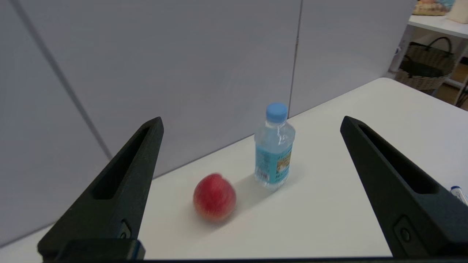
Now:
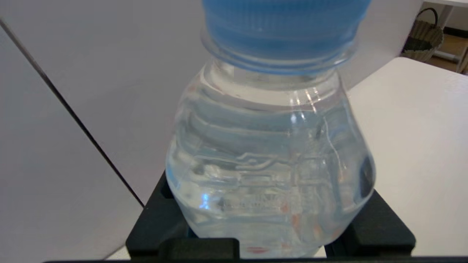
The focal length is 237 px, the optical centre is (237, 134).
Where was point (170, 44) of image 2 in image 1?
[145, 36]
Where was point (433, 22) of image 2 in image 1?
[447, 51]
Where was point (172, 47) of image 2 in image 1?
[146, 39]
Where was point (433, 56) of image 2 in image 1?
[443, 84]
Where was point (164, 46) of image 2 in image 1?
[139, 38]
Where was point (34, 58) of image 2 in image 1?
[36, 34]
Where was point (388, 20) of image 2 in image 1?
[369, 41]
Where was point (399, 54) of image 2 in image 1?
[384, 75]
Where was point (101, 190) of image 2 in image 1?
[80, 148]
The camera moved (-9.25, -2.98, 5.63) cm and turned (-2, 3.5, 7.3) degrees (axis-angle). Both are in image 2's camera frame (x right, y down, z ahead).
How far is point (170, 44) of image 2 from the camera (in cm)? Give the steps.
Same point in image 1: (145, 36)
Lens distortion: small
With the camera's turn undone = (145, 36) rotated by (2, -3.5, -7.3) degrees = (114, 37)
Disparity in x = 114 - 170 = -56 px
Pixels from centre = 114 - 237 = -123 px
Depth = (focal length · move right - pixels from centre · move ahead) / disparity = (237 · (-9.25) - (-123) · 5.63) / (-56) = (-2192.25 - (-692.49)) / (-56) = -1499.76 / (-56) = 26.8 cm
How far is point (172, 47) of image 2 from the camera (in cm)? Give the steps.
Same point in image 1: (146, 39)
Lens distortion: small
With the camera's turn undone = (146, 39) rotated by (2, -3.5, -7.3) degrees = (115, 40)
Disparity in x = 115 - 172 = -57 px
Pixels from centre = 115 - 237 = -122 px
Depth = (focal length · move right - pixels from centre · move ahead) / disparity = (237 · (-9.25) - (-122) · 5.63) / (-57) = (-2192.25 - (-686.86)) / (-57) = -1505.39 / (-57) = 26.4 cm
